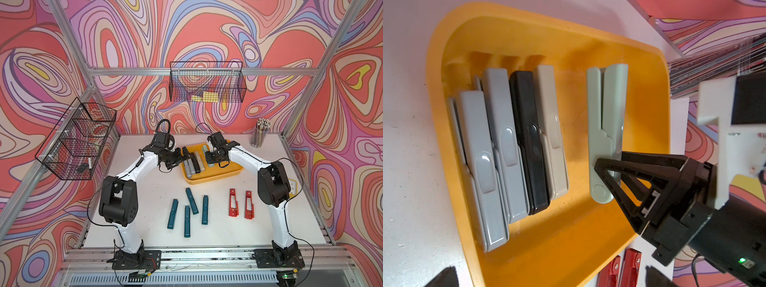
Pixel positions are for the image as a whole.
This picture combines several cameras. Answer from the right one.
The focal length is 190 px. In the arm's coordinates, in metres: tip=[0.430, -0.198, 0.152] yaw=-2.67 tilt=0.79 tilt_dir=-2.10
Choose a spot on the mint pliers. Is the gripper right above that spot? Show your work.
Mint pliers: pixel (606, 114)
Spot straight below the gripper: (475, 223)
Error right in the image ≈ 0.126 m
Error up in the image ≈ 0.096 m
Image right, in the arm's axes = (cos(yaw), sin(yaw)) = (cos(-2.67), sin(-2.67)) = (-0.891, -0.454)
Image up, in the arm's axes = (-sin(yaw), cos(yaw)) = (0.454, -0.891)
Move = error right * image right + error up * image up = 0.126 * (-0.891, -0.454) + 0.096 * (0.454, -0.891) = (-0.069, -0.143) m
Target = tip + move = (0.430, -0.198) + (-0.069, -0.143) = (0.361, -0.341) m
Distance to move = sqrt((-0.069)^2 + (-0.143)^2) = 0.159 m
Lined up (within 0.02 m)? 0.159 >= 0.02, so no
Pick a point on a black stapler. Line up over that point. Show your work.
Black stapler: pixel (529, 140)
Spot straight below the gripper: (475, 223)
Error right in the image ≈ 0.055 m
Error up in the image ≈ 0.070 m
Image right, in the arm's axes = (cos(yaw), sin(yaw)) = (cos(-2.67), sin(-2.67)) = (-0.891, -0.454)
Image up, in the arm's axes = (-sin(yaw), cos(yaw)) = (0.454, -0.891)
Move = error right * image right + error up * image up = 0.055 * (-0.891, -0.454) + 0.070 * (0.454, -0.891) = (-0.017, -0.087) m
Target = tip + move = (0.430, -0.198) + (-0.017, -0.087) = (0.413, -0.285) m
Distance to move = sqrt((-0.017)^2 + (-0.087)^2) = 0.089 m
Already lined up (within 0.02 m)? 0.089 >= 0.02, so no
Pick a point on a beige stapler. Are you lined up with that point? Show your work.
Beige stapler: pixel (552, 128)
Spot straight below the gripper: (475, 223)
Error right in the image ≈ 0.083 m
Error up in the image ≈ 0.083 m
Image right, in the arm's axes = (cos(yaw), sin(yaw)) = (cos(-2.67), sin(-2.67)) = (-0.891, -0.454)
Image up, in the arm's axes = (-sin(yaw), cos(yaw)) = (0.454, -0.891)
Move = error right * image right + error up * image up = 0.083 * (-0.891, -0.454) + 0.083 * (0.454, -0.891) = (-0.036, -0.112) m
Target = tip + move = (0.430, -0.198) + (-0.036, -0.112) = (0.394, -0.310) m
Distance to move = sqrt((-0.036)^2 + (-0.112)^2) = 0.118 m
Lined up (within 0.02 m)? 0.118 >= 0.02, so no
